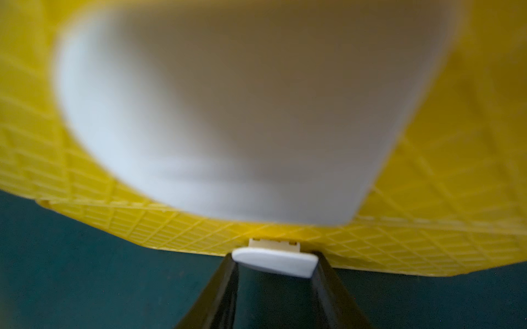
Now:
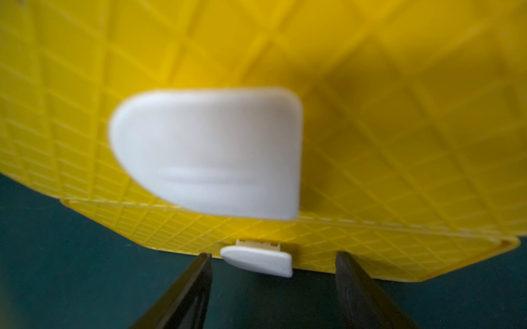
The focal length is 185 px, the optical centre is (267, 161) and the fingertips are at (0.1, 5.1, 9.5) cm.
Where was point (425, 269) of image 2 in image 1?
[462, 266]
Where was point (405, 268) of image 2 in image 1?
[439, 265]
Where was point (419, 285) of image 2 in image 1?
[447, 279]
